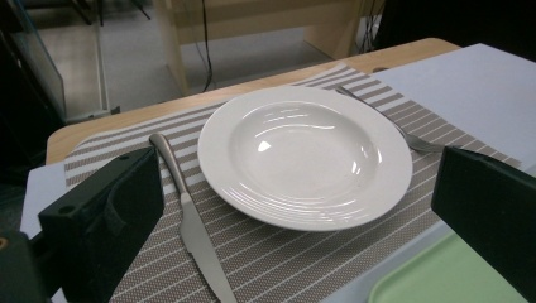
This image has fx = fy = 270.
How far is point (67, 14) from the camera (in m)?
2.814
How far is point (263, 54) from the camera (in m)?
2.186
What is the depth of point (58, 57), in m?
2.076
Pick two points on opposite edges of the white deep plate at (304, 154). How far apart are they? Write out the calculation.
Actual size ~ 20.0 cm
Edges: (200, 159), (411, 159)
Apparent size = 411 - 200 = 211 px
